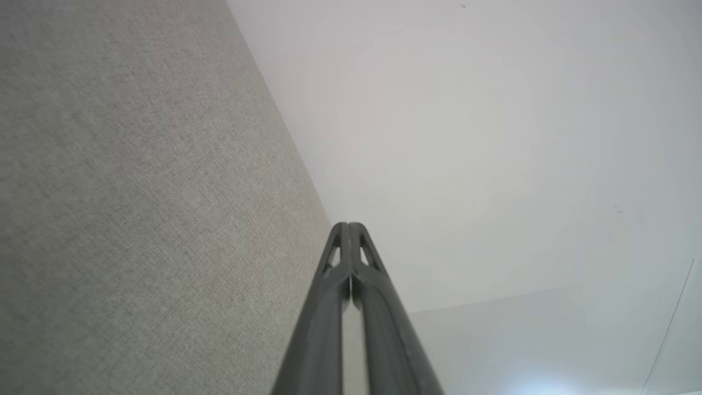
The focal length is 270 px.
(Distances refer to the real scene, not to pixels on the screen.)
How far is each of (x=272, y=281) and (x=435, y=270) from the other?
0.603 meters

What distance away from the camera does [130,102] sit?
175 mm

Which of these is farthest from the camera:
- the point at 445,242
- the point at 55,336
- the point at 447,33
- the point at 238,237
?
the point at 445,242

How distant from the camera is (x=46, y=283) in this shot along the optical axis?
0.114 metres

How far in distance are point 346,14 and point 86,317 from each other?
1.794 feet

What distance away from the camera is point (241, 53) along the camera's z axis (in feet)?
1.145

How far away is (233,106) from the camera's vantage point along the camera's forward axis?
28.5 cm

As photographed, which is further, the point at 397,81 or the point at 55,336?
the point at 397,81

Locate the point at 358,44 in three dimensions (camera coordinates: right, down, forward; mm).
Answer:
(17, -272, 518)

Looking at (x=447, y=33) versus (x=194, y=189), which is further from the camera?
(x=447, y=33)

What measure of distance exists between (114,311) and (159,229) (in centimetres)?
5.1

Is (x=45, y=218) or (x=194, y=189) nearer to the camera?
(x=45, y=218)

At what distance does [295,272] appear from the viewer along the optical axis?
0.298 meters

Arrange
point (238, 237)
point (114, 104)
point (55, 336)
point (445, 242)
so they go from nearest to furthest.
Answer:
point (55, 336)
point (114, 104)
point (238, 237)
point (445, 242)

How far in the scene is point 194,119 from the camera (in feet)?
0.735

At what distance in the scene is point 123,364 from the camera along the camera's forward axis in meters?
0.134

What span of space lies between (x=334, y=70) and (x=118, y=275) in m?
0.502

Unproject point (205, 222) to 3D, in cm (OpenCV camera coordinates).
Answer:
(-10.8, 2.7, 20.4)

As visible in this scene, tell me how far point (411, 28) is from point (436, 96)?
0.432 ft

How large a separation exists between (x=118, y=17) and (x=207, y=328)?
0.226 meters

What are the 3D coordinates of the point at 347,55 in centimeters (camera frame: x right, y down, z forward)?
(-0.4, -25.7, 53.0)

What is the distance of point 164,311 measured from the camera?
6.27 inches

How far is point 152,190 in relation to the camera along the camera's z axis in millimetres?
172
